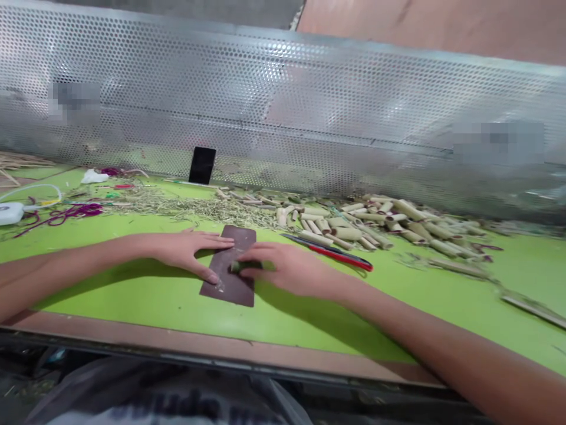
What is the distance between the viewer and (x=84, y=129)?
0.554m

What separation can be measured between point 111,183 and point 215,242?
447 millimetres

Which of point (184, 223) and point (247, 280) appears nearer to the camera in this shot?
point (247, 280)

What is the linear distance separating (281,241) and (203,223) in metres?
0.184

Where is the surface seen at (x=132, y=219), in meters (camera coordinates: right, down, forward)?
(-0.311, 0.023, 0.321)

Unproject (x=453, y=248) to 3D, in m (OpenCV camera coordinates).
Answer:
(0.375, 0.113, 0.626)

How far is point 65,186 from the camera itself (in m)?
0.328

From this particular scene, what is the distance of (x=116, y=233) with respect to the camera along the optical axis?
271mm

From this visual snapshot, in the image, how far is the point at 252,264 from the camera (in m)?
0.316

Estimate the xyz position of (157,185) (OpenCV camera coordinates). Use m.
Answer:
(-0.395, -0.118, 0.516)

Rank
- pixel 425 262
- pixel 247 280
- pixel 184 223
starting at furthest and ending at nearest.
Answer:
1. pixel 425 262
2. pixel 184 223
3. pixel 247 280

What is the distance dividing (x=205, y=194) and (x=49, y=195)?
0.416 m

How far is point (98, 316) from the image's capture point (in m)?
0.156

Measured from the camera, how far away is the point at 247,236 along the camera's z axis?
1.364ft

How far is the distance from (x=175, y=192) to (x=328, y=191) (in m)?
0.607

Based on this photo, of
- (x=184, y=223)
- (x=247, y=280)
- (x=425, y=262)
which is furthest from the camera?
(x=425, y=262)

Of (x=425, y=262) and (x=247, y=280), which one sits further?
(x=425, y=262)

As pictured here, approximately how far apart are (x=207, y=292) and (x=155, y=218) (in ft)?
0.791

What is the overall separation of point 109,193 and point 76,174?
0.721 ft

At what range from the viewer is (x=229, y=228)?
16.65 inches

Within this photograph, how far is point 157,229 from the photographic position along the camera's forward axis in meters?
0.329

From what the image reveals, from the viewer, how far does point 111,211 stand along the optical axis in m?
0.320
